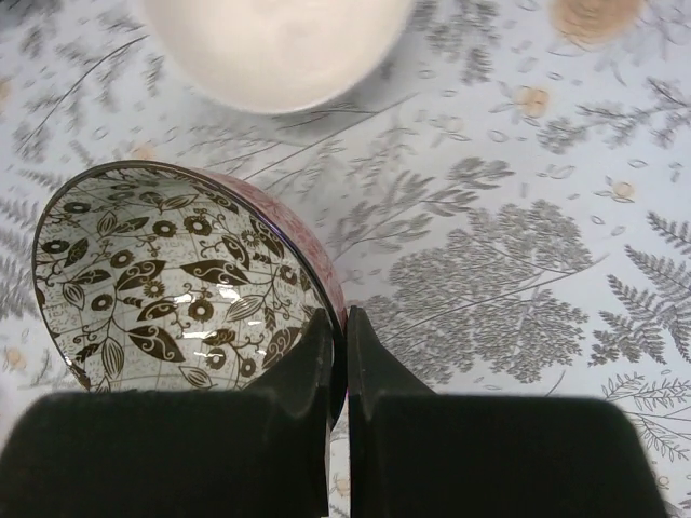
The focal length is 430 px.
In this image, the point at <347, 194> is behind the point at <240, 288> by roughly 2.2 in.
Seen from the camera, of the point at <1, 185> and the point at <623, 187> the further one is the point at <1, 185>.
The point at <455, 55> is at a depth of 8.4 in.
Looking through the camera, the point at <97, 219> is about 5.9 in away.
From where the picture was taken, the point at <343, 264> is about 9.7 in away.
